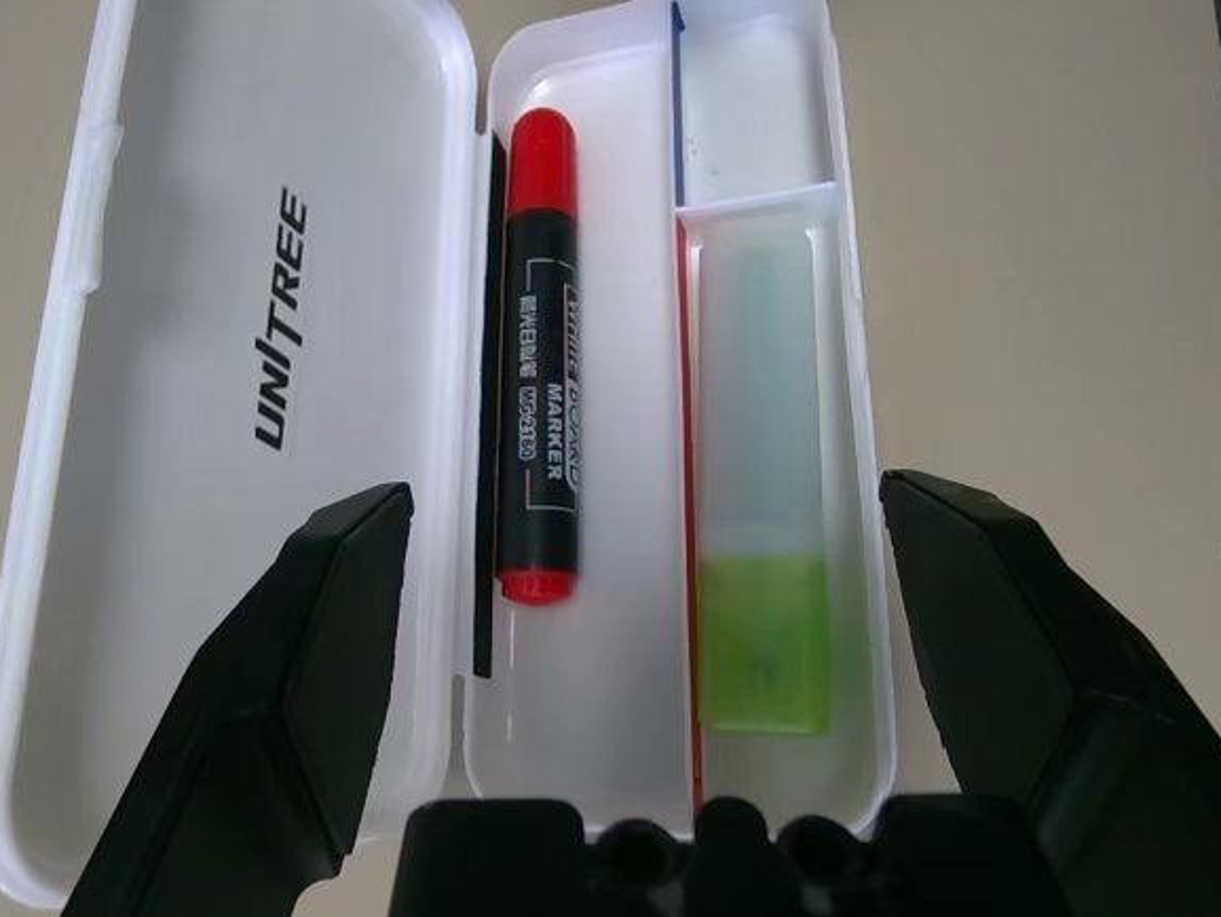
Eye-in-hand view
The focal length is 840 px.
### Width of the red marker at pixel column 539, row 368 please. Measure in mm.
About 18 millimeters, judging by the image.

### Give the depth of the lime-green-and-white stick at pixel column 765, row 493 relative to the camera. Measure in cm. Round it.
18 centimeters, roughly.

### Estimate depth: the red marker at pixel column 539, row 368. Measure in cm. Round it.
I'd estimate 19 centimeters.

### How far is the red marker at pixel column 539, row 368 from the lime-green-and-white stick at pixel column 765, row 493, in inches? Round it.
It's about 2 inches.

